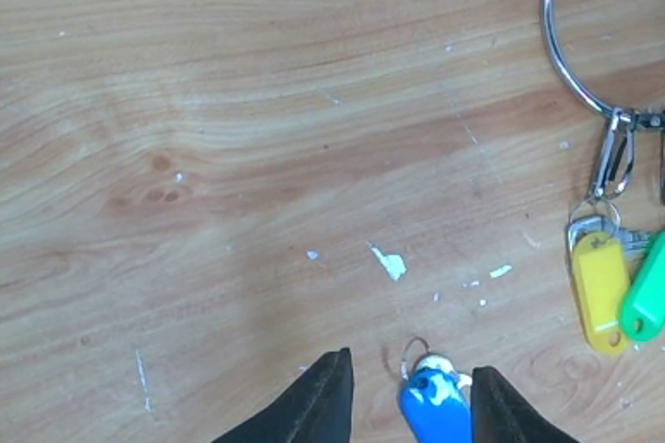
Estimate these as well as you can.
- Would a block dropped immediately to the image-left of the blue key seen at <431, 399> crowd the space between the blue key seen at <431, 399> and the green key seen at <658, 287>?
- No
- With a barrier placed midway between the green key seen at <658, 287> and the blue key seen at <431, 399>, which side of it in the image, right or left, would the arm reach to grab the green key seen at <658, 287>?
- Right
